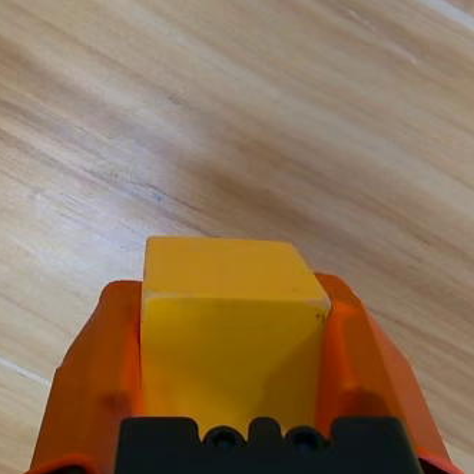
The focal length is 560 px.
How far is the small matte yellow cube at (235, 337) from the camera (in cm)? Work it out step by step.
True span ≈ 4.0 cm
Edges: (141, 332), (321, 343)
Span in the image = √((321 - 141)² + (343 - 332)²) = 180 px
Depth = focal length × true span / span in the image = 560 × 4.0 / 180 = 12.4 cm
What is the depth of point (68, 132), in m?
0.23
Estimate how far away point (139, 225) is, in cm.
23.6
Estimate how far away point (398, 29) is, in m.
0.21
